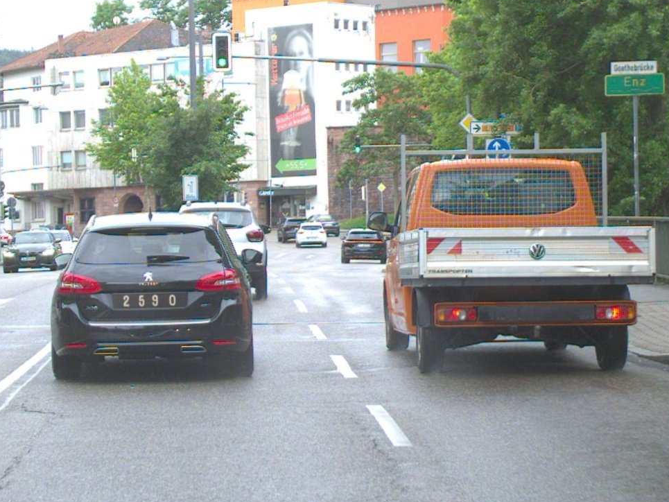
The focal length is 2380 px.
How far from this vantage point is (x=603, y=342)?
20004mm

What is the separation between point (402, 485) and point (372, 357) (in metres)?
10.2

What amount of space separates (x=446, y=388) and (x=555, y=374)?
1387mm

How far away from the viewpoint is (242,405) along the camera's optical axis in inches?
694

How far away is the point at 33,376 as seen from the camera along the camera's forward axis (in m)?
20.9

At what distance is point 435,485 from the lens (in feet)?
41.9

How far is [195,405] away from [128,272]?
2247 mm

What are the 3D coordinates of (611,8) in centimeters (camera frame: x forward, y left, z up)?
(6210, -722, 627)

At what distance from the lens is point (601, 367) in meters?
20.8

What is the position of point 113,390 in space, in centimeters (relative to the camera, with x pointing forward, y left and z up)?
(1925, 180, -112)

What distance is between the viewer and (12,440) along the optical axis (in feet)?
50.8

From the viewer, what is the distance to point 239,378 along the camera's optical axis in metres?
20.1

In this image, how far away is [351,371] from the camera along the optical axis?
21114mm

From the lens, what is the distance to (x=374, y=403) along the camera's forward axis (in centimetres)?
1794

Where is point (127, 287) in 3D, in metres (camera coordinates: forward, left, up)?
(19.68, 1.72, -0.30)
